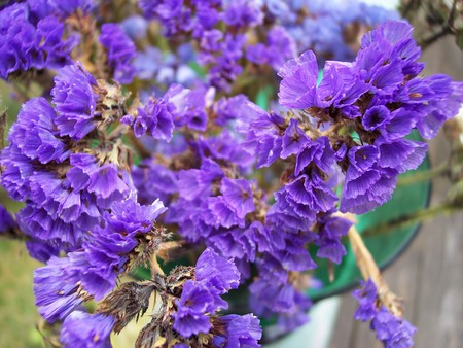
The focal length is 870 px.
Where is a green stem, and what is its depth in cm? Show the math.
Location: (410, 219)
Edge pixels: (362, 235), (459, 207)
Size in pixels = sqrt((459 - 362)**2 + (235 - 207)**2) = 101 px
Actual size ~ 3.3 cm
Distance from the camera = focal length * actual size / size in pixels = 870 * 3.3 / 101 = 28.4 cm
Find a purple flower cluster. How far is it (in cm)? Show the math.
Location: (93, 261)
Edge pixels: (39, 312), (158, 201)
Size in pixels = sqrt((158 - 39)**2 + (312 - 201)**2) = 163 px
Actual size ~ 3.8 cm
Distance from the camera = focal length * actual size / size in pixels = 870 * 3.8 / 163 = 20.3 cm
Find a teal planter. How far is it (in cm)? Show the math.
Location: (377, 242)
Edge pixels: (317, 300), (428, 160)
Size in pixels = sqrt((428 - 317)**2 + (300 - 160)**2) = 179 px
Actual size ~ 6.3 cm
Distance from the camera = focal length * actual size / size in pixels = 870 * 6.3 / 179 = 30.6 cm
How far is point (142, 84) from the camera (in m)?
0.29
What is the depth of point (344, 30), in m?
0.30
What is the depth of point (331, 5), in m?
0.30
